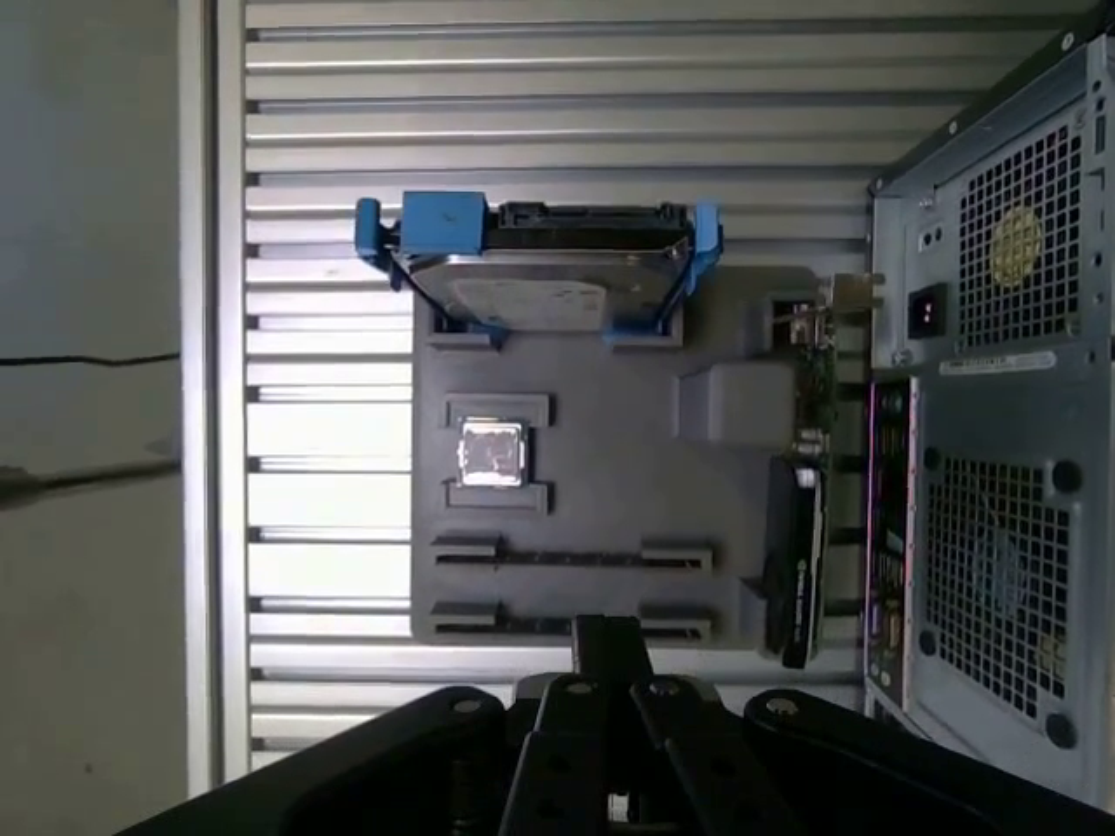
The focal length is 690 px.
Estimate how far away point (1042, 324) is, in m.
0.250
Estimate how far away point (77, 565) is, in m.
1.254
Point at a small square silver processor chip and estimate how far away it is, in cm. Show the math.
Position in the image: (493, 444)
Edge pixels: (457, 452), (527, 452)
Size in the image = 527 - 457 = 70 px
Real size: about 3.6 cm
Distance from the camera = focal length * real size / size in the image = 690 * 3.6 / 70 = 35.5 cm
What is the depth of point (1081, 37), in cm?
21.2
